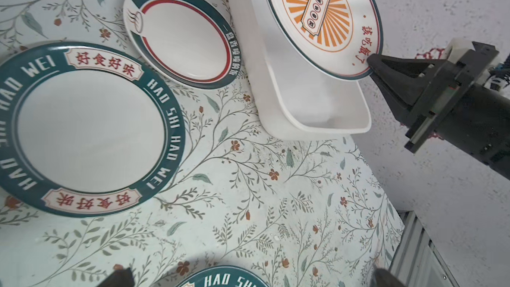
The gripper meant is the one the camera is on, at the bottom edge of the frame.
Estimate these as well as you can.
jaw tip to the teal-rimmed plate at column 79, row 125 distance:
248mm
